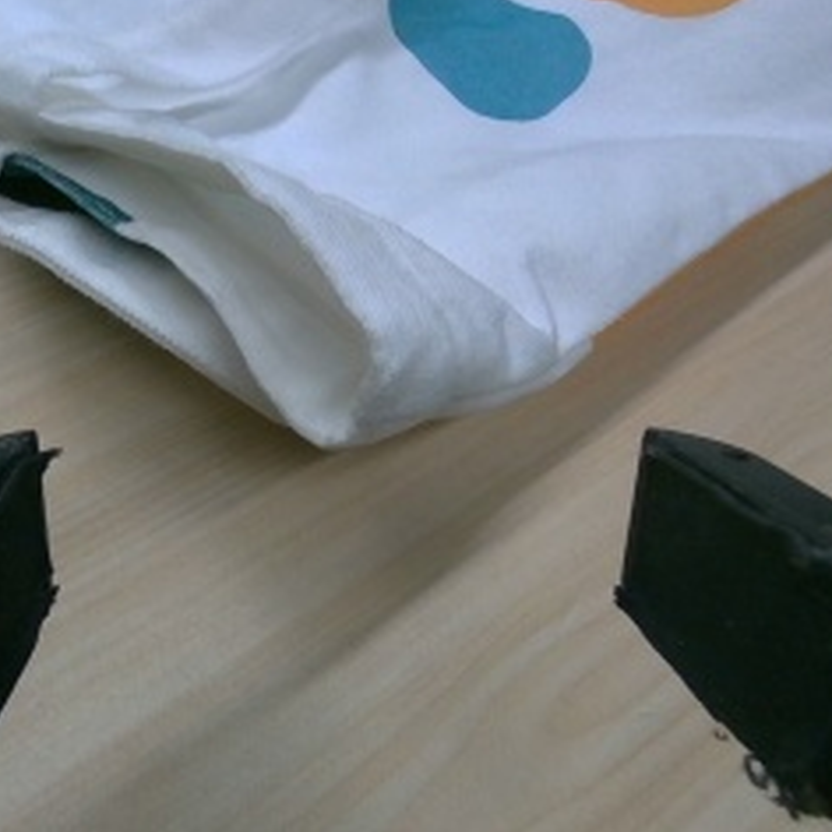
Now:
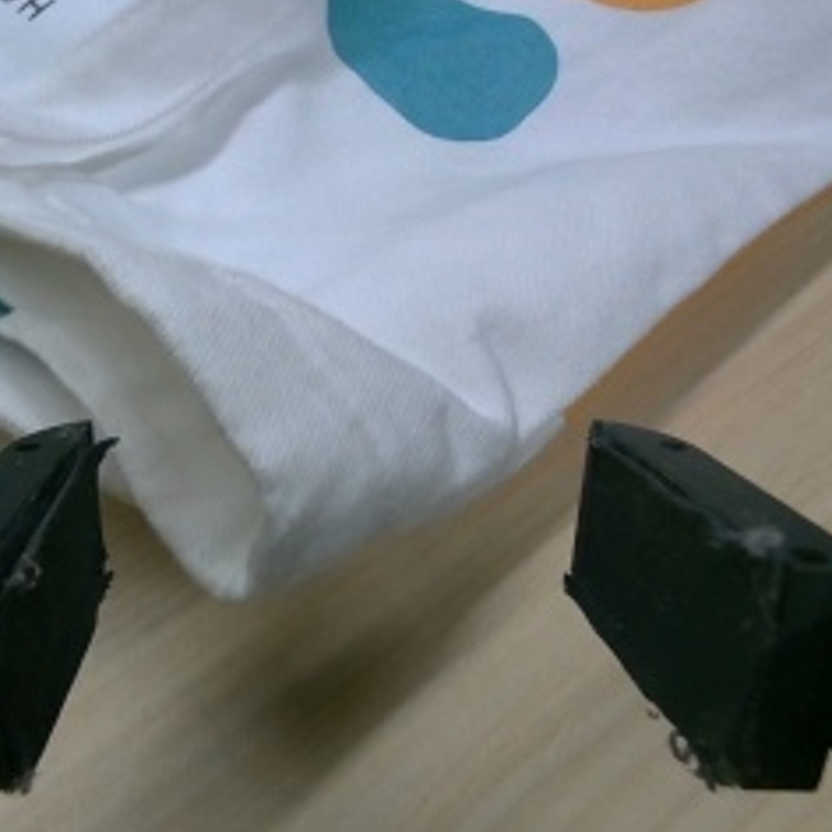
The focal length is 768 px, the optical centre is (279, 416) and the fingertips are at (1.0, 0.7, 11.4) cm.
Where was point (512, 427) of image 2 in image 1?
[554, 341]
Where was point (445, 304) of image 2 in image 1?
[500, 240]
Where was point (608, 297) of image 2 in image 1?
[634, 247]
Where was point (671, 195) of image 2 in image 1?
[688, 171]
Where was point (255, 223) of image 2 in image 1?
[328, 173]
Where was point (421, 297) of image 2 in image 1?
[478, 234]
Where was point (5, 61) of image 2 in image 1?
[97, 19]
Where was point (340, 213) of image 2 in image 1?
[396, 171]
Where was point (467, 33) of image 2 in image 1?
[510, 26]
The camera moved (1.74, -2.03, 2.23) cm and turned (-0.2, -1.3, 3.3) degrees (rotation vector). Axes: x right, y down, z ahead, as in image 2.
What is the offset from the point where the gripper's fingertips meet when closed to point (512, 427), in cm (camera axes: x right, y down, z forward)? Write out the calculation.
In image 1: (554, 341)
Lens distortion: small
Corrected for the turn = (554, 341) rotated by (0.2, 1.3, -3.3) degrees = (569, 321)
Disparity in y = 321 − 427 = -106 px
Pixels from centre = 321 − 416 = -95 px
Depth = (focal length × move down − pixels from centre × move ahead) ÷ disparity = (768 × (-2.03) − (-95) × 2.23) ÷ (-106) = (-1559.04 − (-211.85)) ÷ (-106) = -1347.19 ÷ (-106) = 12.7 cm
Right of the camera = (x − centre x) × depth ÷ focal length = (512 − 279) × 12.7 ÷ 768 = 3.9 cm
Down from the camera = (y − centre y) × depth ÷ focal length = (427 − 416) × 12.7 ÷ 768 = 0.2 cm
From the fingertips = (right, down, depth) − fingertips = (3.9, 0.2, 12.7) − (1.0, 0.7, 11.4) = (2.9, -0.5, 1.3) cm
If I closed now, would that point be between the fingertips? maybe
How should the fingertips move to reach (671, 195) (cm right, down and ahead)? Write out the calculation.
In image 1: (688, 171)
Lens distortion: small
Corrected for the turn = (688, 171) rotated by (0.2, 1.3, -3.3) degrees = (696, 141)
Disparity in y = 141 − 195 = -54 px
Pixels from centre = 141 − 416 = -275 px
Depth = (focal length × move down − pixels from centre × move ahead) ÷ disparity = (768 × (-2.03) − (-275) × 2.23) ÷ (-54) = (-1559.04 − (-613.25)) ÷ (-54) = -945.79 ÷ (-54) = 17.5 cm
Right of the camera = (x − centre x) × depth ÷ focal length = (671 − 279) × 17.5 ÷ 768 = 8.9 cm
Down from the camera = (y − centre y) × depth ÷ focal length = (195 − 416) × 17.5 ÷ 768 = -5.0 cm
From the fingertips = (right, down, depth) − fingertips = (8.9, -5.0, 17.5) − (1.0, 0.7, 11.4) = (7.9, -5.7, 6.1) cm
If I closed now, would that point be between the fingertips? no
